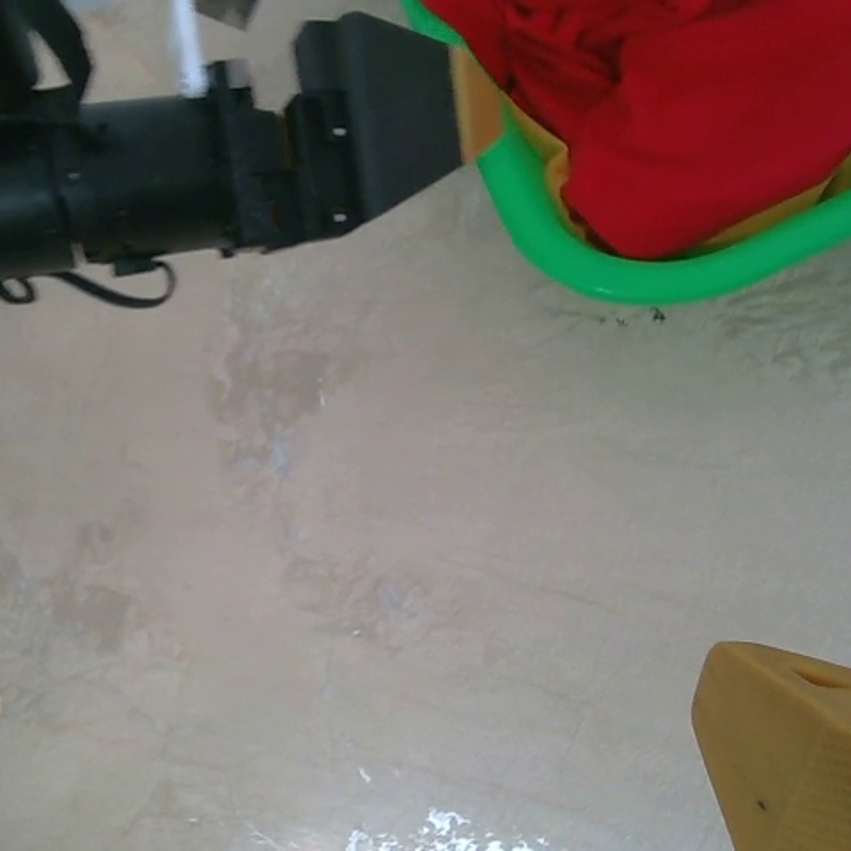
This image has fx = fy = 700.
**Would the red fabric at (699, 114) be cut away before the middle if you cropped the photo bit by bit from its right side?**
yes

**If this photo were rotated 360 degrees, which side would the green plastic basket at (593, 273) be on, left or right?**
right

